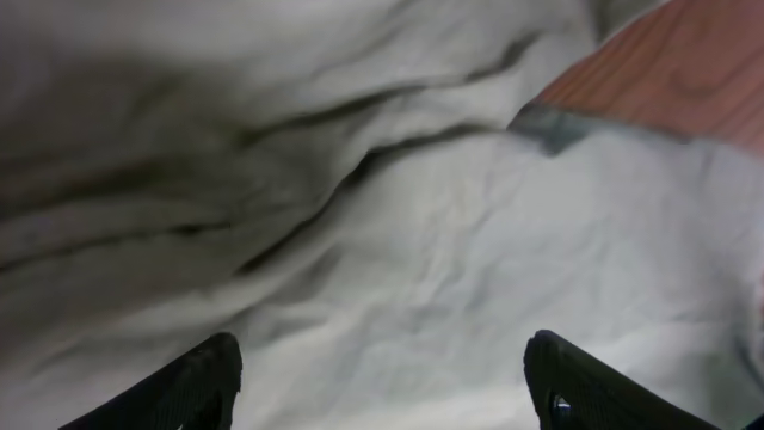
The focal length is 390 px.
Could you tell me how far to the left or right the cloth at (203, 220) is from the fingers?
Left: 7.5 centimeters.
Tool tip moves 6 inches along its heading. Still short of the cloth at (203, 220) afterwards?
No.
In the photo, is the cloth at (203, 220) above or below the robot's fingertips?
Above.
